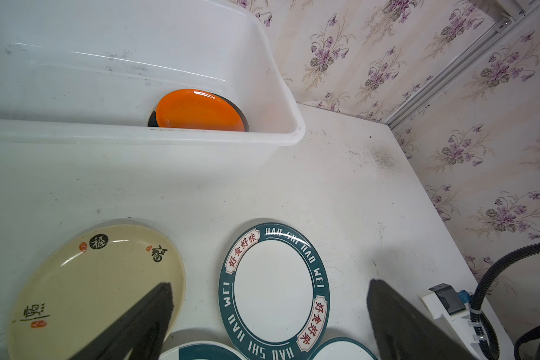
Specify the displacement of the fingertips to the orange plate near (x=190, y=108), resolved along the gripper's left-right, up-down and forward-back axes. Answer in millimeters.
153mm left / 26mm up / 333mm forward
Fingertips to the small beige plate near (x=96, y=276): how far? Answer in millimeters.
251mm
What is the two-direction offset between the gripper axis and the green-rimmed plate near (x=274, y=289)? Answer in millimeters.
4mm right / 197mm down
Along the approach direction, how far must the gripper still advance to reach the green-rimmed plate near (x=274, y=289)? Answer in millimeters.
143mm
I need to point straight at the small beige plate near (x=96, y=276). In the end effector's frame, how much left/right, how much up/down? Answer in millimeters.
203mm left / 113mm down
